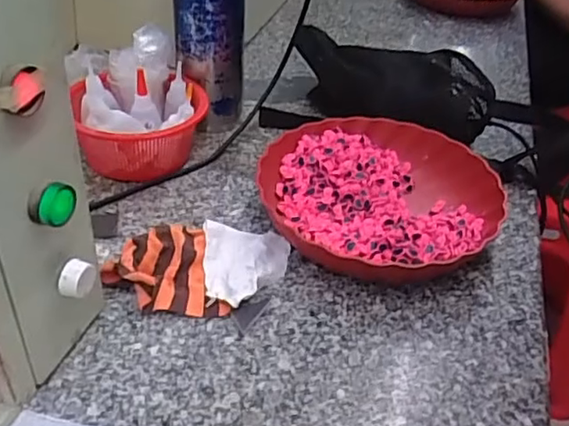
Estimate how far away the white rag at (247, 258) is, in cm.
54.9
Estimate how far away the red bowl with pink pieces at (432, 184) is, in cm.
63.1
